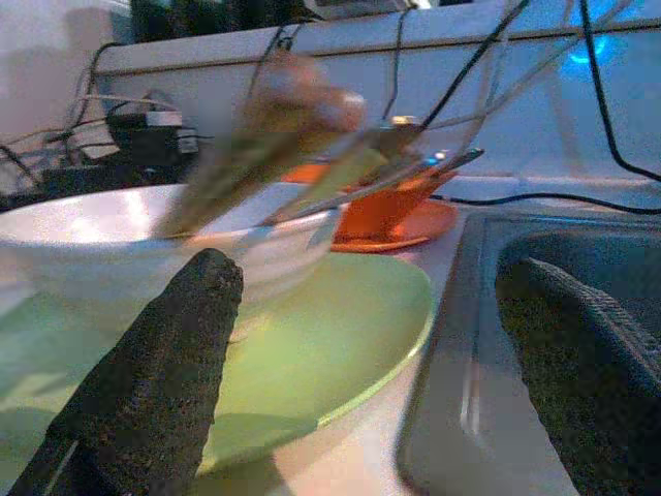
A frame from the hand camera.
Input: What is the distance between the camera and pixel (x=359, y=158)? No need to be exact.
Output: 130 mm.
Input: depth of pixel (x=402, y=105)
No need to be exact.
Output: 529 mm.
Input: how far away is pixel (x=273, y=155) from the camera in this shot
No need to be exact.
Output: 101 mm.
Input: What distance is there between pixel (x=359, y=158) and pixel (x=273, y=155)? No need to be exact.
Output: 37 mm.
